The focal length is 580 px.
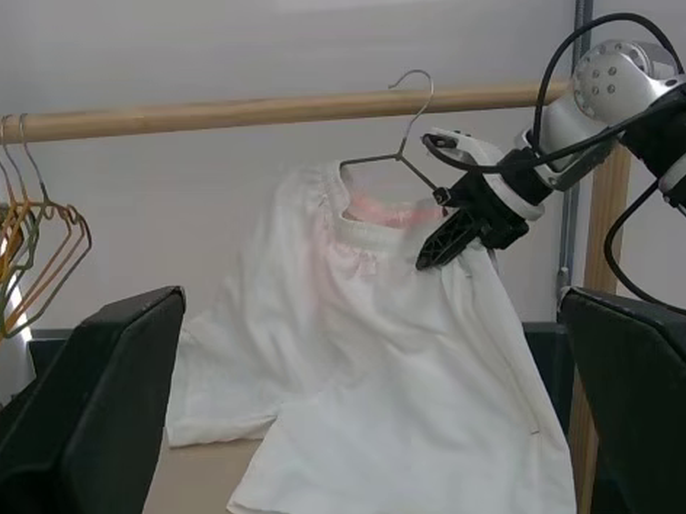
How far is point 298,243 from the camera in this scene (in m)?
0.589

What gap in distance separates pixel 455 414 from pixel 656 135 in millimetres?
278

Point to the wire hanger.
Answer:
[400, 154]

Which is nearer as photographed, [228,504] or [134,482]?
[134,482]

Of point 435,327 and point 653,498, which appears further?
point 435,327

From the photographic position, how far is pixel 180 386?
599 mm

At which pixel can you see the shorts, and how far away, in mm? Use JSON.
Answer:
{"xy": [362, 362], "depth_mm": 578}

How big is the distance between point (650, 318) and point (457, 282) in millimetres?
453

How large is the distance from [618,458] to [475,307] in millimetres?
442

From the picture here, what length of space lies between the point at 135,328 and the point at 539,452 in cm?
47.5

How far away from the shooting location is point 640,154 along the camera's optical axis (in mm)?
420

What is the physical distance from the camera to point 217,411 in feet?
1.914

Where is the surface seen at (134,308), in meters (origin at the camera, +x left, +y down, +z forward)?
(0.032, 0.008, 0.087)

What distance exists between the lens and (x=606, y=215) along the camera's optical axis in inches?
23.49

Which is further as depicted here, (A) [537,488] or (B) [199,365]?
(B) [199,365]

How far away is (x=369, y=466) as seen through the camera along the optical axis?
0.511m

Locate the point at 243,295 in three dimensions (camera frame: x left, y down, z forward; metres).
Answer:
(0.104, 0.040, 0.593)

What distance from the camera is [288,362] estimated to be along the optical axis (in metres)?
0.582

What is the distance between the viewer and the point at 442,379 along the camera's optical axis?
0.536 m
